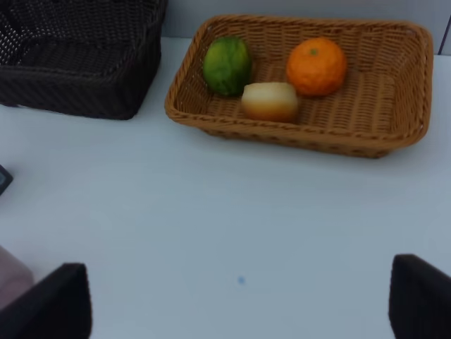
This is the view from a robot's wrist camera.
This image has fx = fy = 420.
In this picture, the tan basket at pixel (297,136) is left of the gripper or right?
That's right.
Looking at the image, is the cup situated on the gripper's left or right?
Left.
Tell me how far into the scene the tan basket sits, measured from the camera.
The depth is 45.6 cm.
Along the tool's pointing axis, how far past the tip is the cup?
The cup is 26.3 cm ahead.
